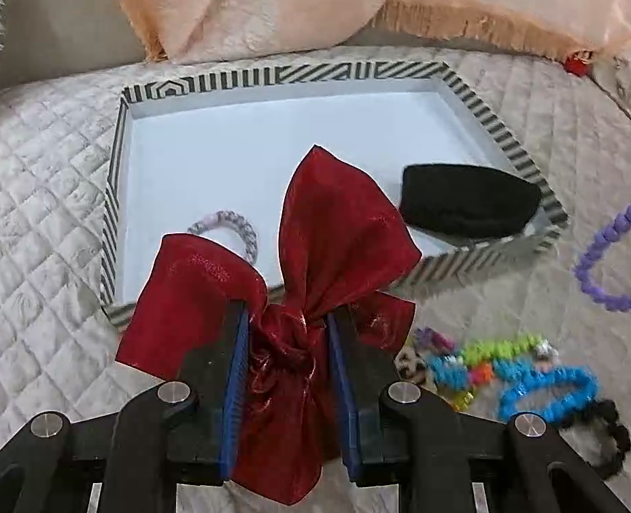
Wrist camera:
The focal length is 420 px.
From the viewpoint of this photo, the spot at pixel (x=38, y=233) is 28 cm away.
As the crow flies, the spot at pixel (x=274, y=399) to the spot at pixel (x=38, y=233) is 27 cm.
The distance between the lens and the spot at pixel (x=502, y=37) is 49 cm.
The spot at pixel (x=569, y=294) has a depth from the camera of 28 cm.
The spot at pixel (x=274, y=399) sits 11 cm from the camera.
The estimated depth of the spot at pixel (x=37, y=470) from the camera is 5 cm.
